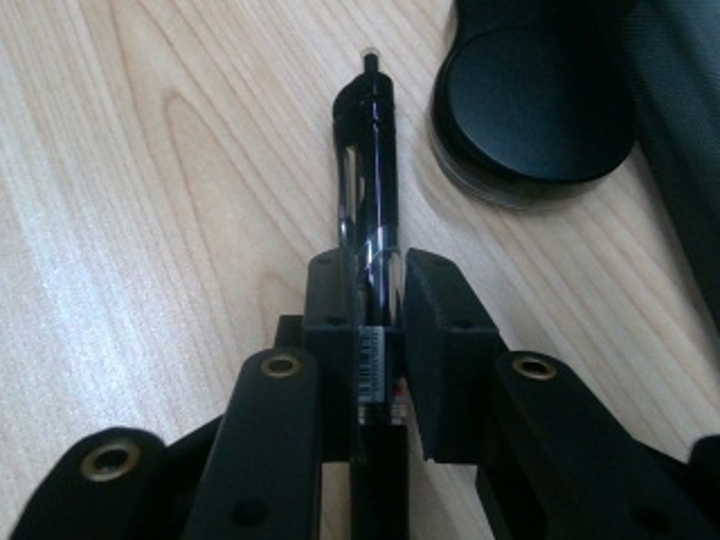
**Question:** The black pen seen at (x=365, y=145) is how far from the camera? (Unit: centimeters)
**Answer:** 10.0 centimeters

**Question:** Going by depth from the camera, is point (x=271, y=372) the nearer one relative to point (x=635, y=97)?
**Answer:** yes

**Question:** Range to the round black disc seen at (x=534, y=106)? (Unit: centimeters)
**Answer:** 12.2 centimeters

**Question:** Distance of point (x=221, y=59) from the lens? (Unit: centimeters)
**Answer:** 13.6 centimeters

**Question:** Point (x=302, y=417) is how far from the black pen seen at (x=365, y=145)? (Unit: centimeters)
**Answer:** 5.9 centimeters

